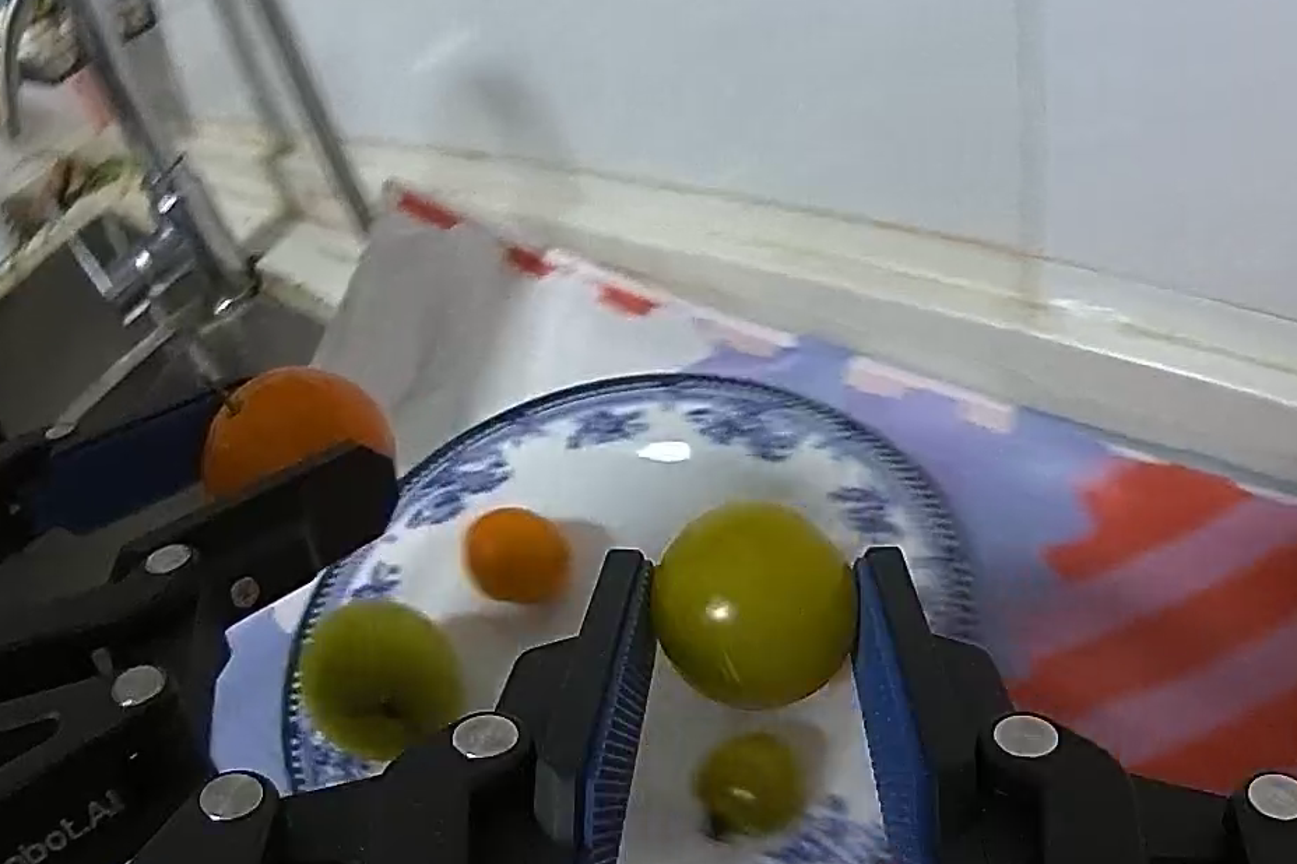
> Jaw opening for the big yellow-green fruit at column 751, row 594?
1.1 inches.
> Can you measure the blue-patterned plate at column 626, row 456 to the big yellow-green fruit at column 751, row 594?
8.0 inches.
